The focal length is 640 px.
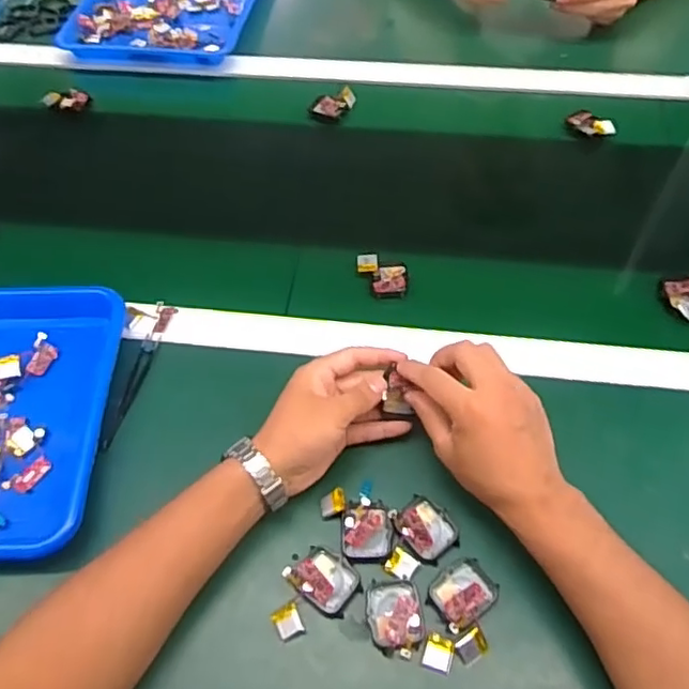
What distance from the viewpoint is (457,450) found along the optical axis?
44.7cm

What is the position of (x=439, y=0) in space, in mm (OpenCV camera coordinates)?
(146, -531, 984)

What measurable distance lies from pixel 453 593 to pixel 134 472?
27.4 centimetres

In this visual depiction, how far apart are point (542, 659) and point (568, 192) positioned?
33.83 inches

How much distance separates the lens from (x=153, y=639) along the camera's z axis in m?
0.423

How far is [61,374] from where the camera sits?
0.564 m

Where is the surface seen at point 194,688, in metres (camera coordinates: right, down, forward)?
(-0.101, 0.232, 0.429)

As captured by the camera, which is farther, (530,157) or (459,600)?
(530,157)

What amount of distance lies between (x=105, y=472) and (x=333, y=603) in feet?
0.713

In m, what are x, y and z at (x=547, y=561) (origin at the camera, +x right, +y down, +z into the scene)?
(0.134, 0.143, 0.421)

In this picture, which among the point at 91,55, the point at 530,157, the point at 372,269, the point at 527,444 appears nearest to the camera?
the point at 527,444

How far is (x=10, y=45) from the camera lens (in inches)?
34.00

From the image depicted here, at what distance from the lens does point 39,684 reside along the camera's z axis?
0.377 m

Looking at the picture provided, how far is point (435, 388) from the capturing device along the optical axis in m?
0.451

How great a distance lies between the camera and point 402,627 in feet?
1.431

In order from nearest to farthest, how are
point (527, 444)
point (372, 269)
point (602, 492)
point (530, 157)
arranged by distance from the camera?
point (527, 444) < point (602, 492) < point (372, 269) < point (530, 157)

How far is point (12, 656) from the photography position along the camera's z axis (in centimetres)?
37.7

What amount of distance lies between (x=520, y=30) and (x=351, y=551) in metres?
0.908

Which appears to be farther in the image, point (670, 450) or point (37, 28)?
point (37, 28)

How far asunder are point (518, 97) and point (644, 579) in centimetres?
89.3

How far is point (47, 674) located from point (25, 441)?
7.88 inches

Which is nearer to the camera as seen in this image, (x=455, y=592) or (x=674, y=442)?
(x=455, y=592)

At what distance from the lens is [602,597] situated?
39.5cm
